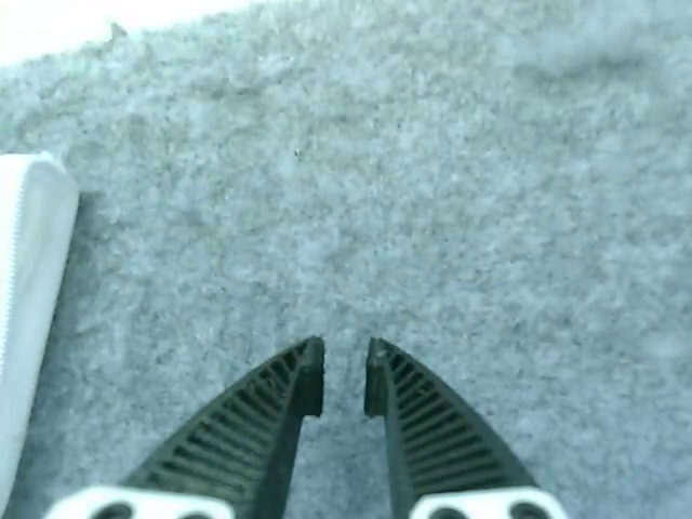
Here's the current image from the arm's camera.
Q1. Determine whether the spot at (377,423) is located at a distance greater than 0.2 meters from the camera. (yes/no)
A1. no

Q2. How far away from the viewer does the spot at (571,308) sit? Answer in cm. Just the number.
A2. 13.0

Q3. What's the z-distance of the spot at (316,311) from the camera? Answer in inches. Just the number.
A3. 5.6

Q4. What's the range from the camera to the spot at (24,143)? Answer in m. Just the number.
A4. 0.176

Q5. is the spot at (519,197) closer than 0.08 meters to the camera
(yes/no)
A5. no

